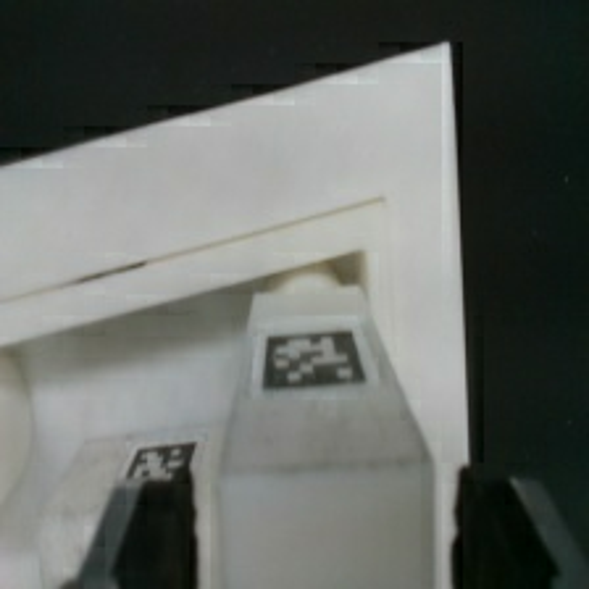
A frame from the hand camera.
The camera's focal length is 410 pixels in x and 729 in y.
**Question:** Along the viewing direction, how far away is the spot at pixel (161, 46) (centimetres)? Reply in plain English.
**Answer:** Close to 13.4cm.

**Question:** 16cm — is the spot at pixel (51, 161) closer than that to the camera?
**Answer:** yes

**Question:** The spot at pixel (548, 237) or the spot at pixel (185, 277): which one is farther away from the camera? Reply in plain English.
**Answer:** The spot at pixel (548, 237) is the more distant one.

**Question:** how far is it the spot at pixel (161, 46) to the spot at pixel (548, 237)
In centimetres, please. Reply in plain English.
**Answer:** ~13.6cm

